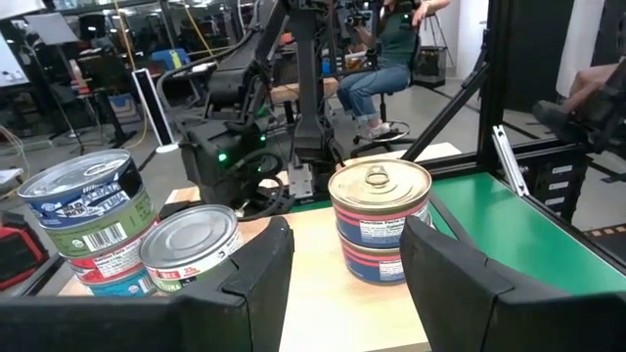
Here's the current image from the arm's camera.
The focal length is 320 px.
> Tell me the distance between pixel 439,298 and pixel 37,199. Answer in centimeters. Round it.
About 30 cm.
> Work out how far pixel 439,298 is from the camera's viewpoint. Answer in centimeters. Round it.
Depth: 8 cm.
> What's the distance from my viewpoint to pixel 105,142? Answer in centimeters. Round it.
410 cm or so.
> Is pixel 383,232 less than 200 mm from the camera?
No.
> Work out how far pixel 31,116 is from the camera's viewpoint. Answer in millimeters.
Estimated at 4162 mm.
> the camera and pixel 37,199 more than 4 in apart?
Yes.
